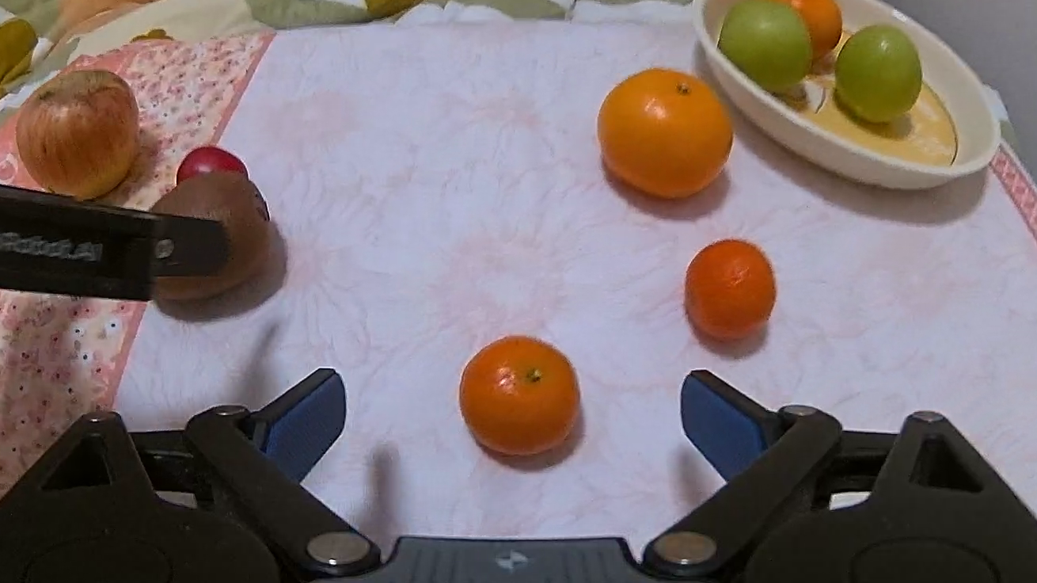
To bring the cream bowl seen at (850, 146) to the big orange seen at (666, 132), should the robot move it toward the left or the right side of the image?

left

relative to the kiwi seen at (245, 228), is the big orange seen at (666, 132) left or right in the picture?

right

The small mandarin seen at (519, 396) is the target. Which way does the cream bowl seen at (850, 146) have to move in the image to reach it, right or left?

left

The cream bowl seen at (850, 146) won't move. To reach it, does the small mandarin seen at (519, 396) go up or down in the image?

up

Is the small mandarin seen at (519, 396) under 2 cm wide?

no

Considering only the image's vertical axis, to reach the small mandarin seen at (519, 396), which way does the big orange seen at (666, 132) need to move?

down

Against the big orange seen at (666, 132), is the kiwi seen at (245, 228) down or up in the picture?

down

